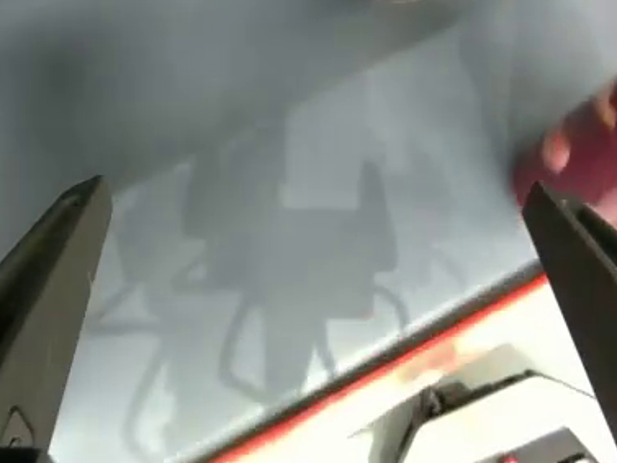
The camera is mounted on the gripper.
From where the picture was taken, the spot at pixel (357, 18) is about 12.2 inches away.
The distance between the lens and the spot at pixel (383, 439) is 43.6 inches.
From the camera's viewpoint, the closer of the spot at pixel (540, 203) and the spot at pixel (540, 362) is the spot at pixel (540, 203).
